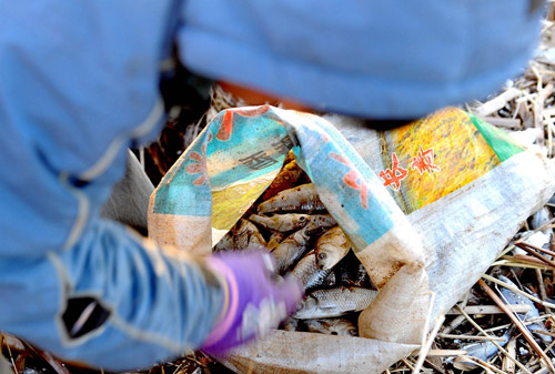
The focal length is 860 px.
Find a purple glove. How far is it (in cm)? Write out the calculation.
Position in the image: (250, 299)
Edge pixels: (221, 353), (270, 254)
Span in the image = √((270 − 221)² + (353 − 254)²) = 110 px
Actual span ≈ 11.5 cm
Depth = focal length × actual span / span in the image = 860 × 11.5 / 110 = 89.9 cm
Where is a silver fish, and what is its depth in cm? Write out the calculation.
Position in the image: (288, 221)
Edge pixels: (250, 220), (333, 219)
Span in the image = √((333 − 250)² + (220 − 219)²) = 83 px
Actual span ≈ 12.1 cm
Depth = focal length × actual span / span in the image = 860 × 12.1 / 83 = 125.4 cm
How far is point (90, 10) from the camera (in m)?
0.721
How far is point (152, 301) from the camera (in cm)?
81.6
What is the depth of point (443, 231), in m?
1.187
